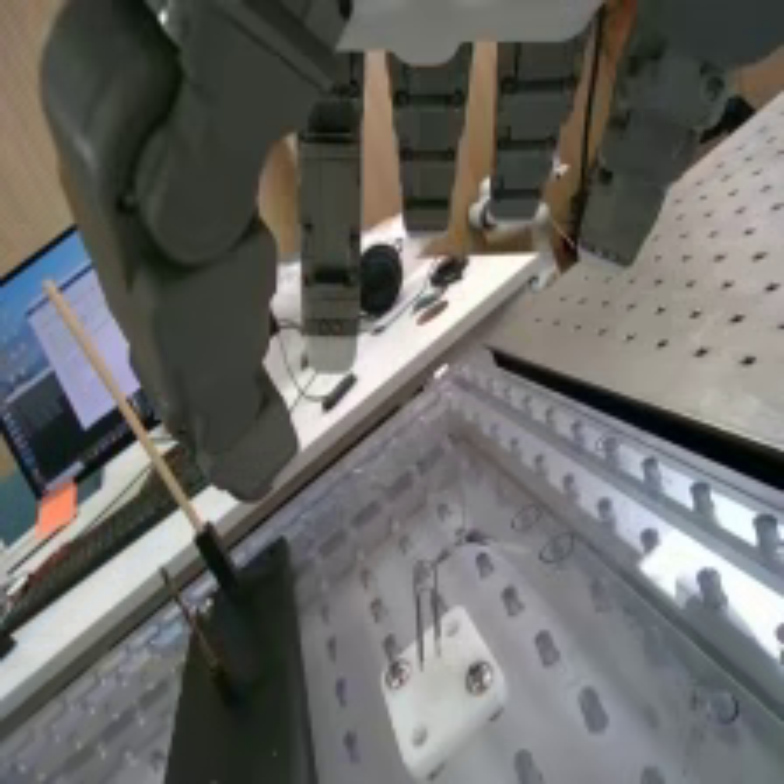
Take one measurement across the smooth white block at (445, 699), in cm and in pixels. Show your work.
Physical size ≈ 3.8 cm
Endpoints: (404, 654), (474, 732)
Size in pixels = √((474 - 404)² + (732 - 654)²) = 105 px
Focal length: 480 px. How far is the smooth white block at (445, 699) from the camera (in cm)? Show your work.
Depth = focal length × physical size / size in pixels = 480 × 3.8 / 105 = 17.4 cm
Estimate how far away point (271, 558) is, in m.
0.316
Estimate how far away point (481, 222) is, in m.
2.537
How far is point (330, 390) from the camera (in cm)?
80.4
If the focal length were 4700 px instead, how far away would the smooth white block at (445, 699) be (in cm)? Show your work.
Depth = focal length × physical size / size in pixels = 4700 × 3.8 / 105 = 170.1 cm
